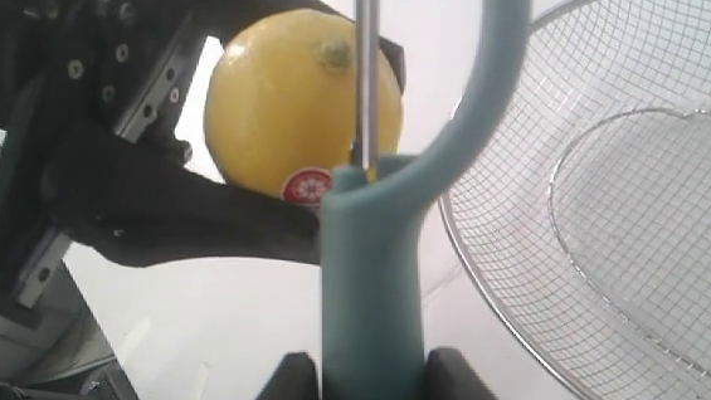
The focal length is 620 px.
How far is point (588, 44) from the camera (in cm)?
41.0
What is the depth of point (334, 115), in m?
0.156
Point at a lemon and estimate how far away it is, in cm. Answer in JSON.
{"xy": [279, 98], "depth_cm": 15.4}
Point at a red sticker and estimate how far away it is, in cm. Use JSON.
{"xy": [305, 188], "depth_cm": 16.2}
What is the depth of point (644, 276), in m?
0.351
